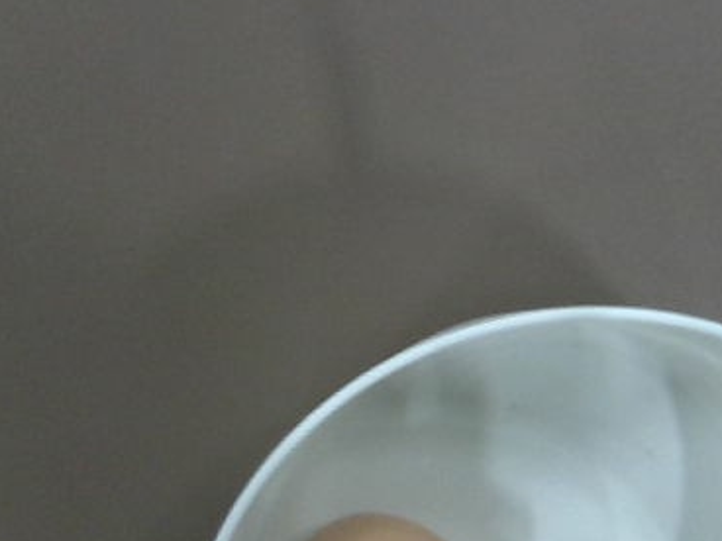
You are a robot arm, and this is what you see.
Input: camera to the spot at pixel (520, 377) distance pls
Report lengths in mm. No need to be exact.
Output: 170 mm.
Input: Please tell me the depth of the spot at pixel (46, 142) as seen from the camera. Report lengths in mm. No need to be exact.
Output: 169 mm.
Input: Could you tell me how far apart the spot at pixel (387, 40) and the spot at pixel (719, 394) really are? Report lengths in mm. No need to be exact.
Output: 88 mm.
